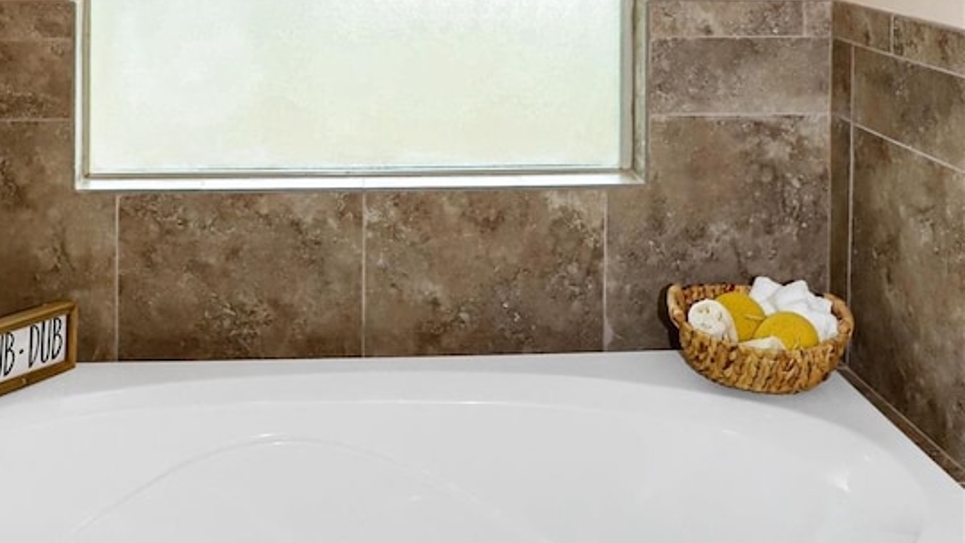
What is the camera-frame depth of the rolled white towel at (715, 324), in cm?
266.6
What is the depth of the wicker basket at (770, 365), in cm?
263.1
